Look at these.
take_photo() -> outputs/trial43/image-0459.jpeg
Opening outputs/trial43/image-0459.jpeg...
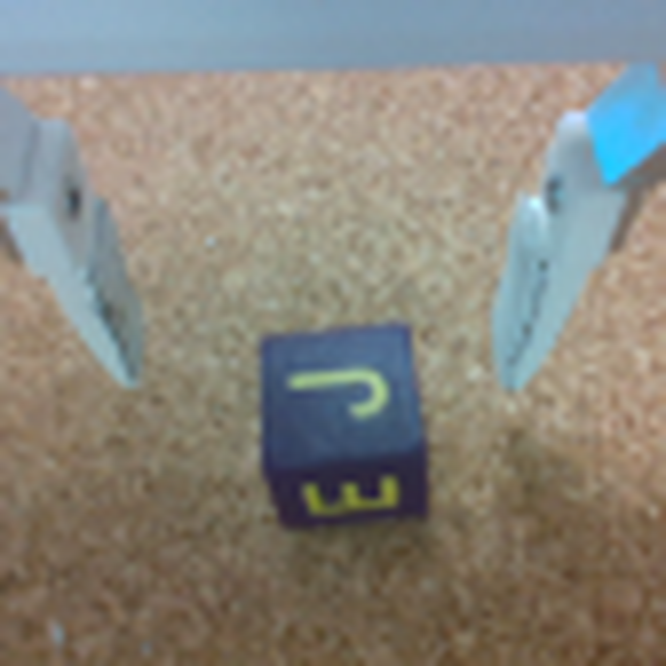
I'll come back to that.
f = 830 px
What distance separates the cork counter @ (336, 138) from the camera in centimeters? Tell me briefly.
Roughly 28.3 cm.
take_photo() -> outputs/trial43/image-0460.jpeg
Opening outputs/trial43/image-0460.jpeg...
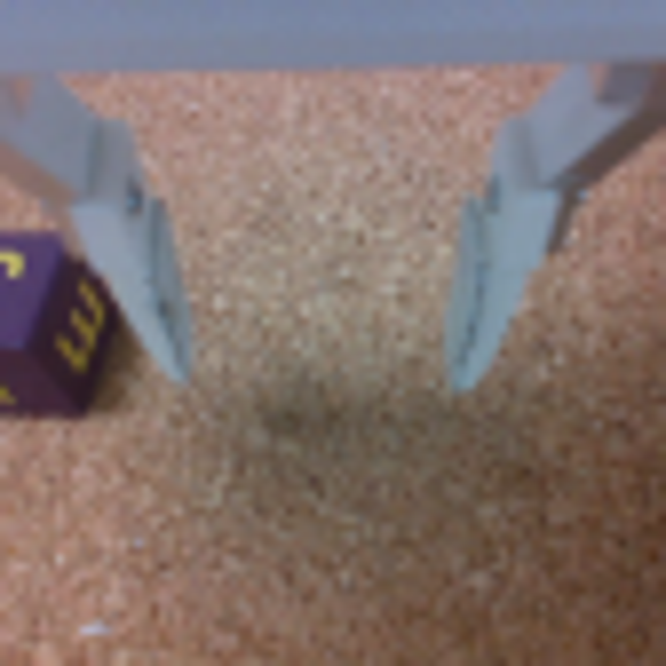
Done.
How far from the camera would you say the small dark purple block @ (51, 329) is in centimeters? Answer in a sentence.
The depth is 21.1 cm.
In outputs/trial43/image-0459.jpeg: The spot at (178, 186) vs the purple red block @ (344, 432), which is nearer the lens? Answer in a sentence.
Pretty sure it's the purple red block @ (344, 432).
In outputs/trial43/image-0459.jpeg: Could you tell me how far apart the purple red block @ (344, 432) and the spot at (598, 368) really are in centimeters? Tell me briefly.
roughly 8.2 cm
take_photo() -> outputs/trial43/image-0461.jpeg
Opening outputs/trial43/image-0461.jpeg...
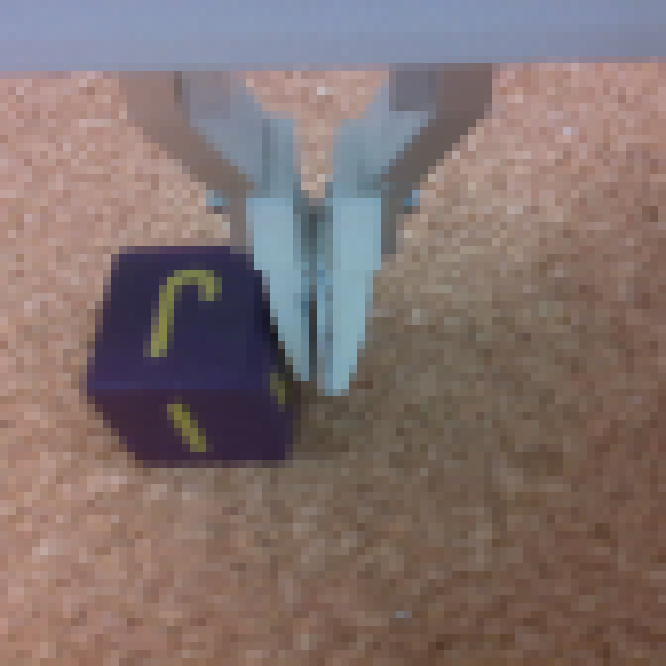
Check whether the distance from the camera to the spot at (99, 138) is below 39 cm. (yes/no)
Yes.
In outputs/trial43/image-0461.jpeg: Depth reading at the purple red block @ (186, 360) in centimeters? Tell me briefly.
16.4 cm, roughly.
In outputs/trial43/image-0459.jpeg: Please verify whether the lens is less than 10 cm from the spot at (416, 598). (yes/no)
No.
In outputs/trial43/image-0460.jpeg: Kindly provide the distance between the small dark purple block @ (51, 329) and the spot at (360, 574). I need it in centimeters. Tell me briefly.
9.8 cm
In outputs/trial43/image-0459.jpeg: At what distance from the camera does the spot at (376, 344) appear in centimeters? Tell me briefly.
Roughly 19.5 cm.
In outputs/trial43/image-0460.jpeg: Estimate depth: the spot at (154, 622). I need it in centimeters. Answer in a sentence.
It's roughly 19.1 cm from the lens.
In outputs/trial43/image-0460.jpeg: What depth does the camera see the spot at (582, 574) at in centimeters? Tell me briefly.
18.3 cm or so.
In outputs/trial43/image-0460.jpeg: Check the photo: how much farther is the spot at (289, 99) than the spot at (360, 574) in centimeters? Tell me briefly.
By about 10.1 cm.
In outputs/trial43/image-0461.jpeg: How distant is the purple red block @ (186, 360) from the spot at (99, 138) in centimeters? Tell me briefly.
About 12.4 cm apart.
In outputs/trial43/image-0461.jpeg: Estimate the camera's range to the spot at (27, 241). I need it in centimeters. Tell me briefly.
Roughly 23.8 cm from the viewpoint.
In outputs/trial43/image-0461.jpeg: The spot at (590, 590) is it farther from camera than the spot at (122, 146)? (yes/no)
No.
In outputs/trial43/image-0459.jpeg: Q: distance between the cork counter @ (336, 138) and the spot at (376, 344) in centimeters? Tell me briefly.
Around 11.2 cm, point to point.
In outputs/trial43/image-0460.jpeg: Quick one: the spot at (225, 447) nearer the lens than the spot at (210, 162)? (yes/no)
Yes.
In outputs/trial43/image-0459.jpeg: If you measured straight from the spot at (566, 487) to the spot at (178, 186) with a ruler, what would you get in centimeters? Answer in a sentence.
It comes to 15.6 cm.
